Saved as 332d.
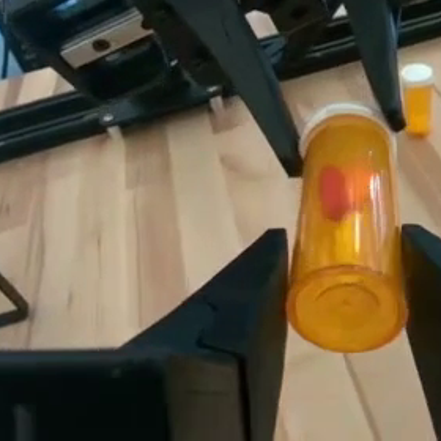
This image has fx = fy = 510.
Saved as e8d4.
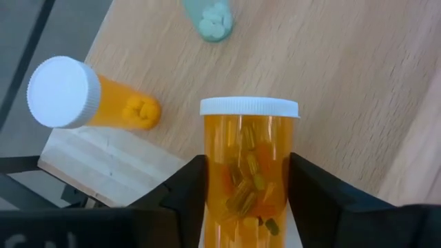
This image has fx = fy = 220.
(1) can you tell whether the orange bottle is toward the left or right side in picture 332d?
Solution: right
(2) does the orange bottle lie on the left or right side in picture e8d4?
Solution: left
